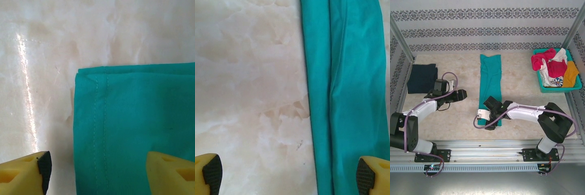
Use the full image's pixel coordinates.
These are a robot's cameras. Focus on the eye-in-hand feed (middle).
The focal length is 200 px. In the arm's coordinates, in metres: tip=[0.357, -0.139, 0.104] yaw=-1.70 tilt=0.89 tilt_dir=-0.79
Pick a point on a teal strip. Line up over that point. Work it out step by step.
Teal strip: pixel (351, 85)
Spot straight below the gripper: (223, 150)
Error right in the image ≈ 0.165 m
Error up in the image ≈ 0.079 m
Image right, in the arm's axes = (cos(yaw), sin(yaw)) = (cos(-1.70), sin(-1.70)) = (-0.129, -0.992)
Image up, in the arm's axes = (-sin(yaw), cos(yaw)) = (0.992, -0.129)
Move = error right * image right + error up * image up = 0.165 * (-0.129, -0.992) + 0.079 * (0.992, -0.129) = (0.057, -0.174) m
Target = tip + move = (0.357, -0.139) + (0.057, -0.174) = (0.414, -0.313) m
Length of the move = sqrt(0.057^2 + (-0.174)^2) = 0.183 m
Lined up before the move (within 0.02 m)? 0.183 >= 0.02, so no
